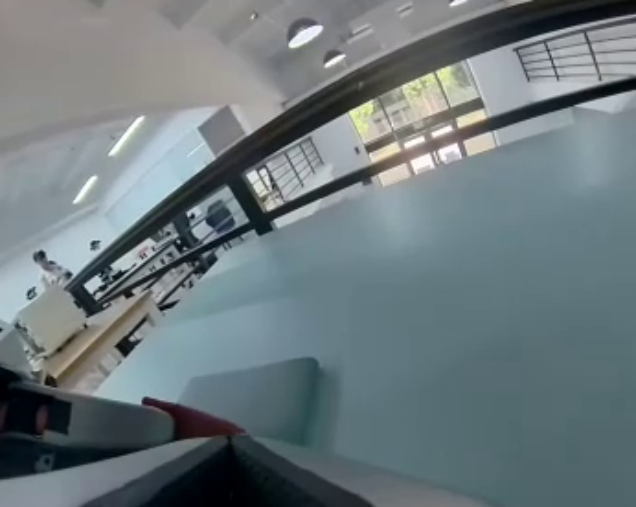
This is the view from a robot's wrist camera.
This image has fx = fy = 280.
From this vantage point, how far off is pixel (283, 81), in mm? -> 6177 mm
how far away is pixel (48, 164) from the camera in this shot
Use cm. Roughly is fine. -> 322 cm
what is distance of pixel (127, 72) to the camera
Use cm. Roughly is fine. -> 231 cm
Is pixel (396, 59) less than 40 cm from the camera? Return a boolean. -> false
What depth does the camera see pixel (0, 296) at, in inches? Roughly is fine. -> 107 in
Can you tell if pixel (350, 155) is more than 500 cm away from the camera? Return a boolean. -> true
